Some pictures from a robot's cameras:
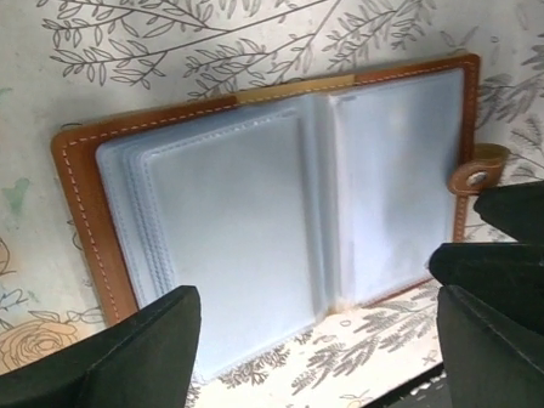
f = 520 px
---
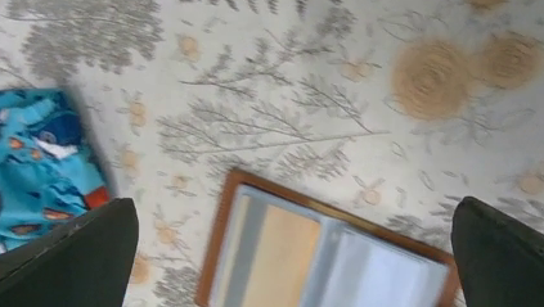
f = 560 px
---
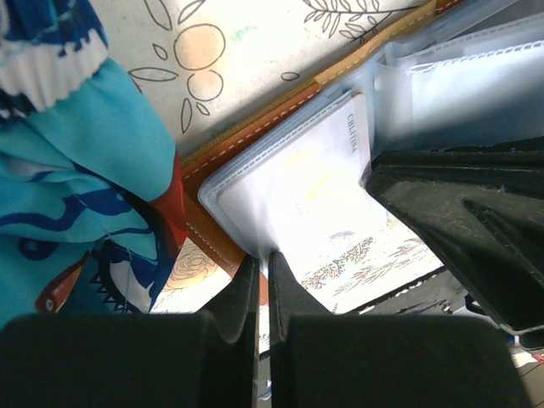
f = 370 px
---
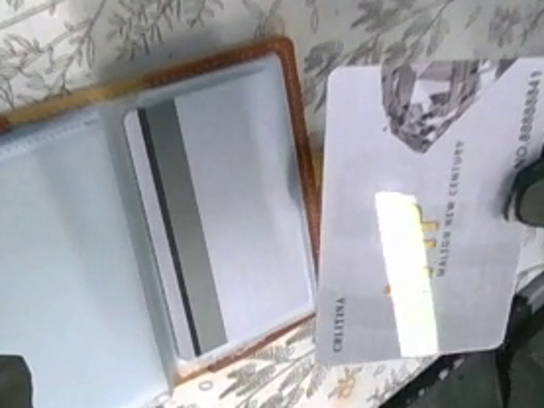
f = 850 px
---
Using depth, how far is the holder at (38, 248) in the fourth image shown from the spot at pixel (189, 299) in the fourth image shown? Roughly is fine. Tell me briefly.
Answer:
roughly 0.06 m
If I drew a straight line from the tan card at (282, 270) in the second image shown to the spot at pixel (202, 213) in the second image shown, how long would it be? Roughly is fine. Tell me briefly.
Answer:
0.07 m or so.
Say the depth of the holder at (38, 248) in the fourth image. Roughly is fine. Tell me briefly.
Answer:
Roughly 0.24 m from the viewpoint.
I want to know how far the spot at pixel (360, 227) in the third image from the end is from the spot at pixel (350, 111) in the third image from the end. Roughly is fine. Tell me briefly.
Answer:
Roughly 0.07 m.
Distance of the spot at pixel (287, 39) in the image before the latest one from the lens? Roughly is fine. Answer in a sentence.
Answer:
Its depth is about 0.10 m.
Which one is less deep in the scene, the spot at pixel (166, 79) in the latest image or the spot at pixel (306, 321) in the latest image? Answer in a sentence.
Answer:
The spot at pixel (166, 79) in the latest image is the nearer one.
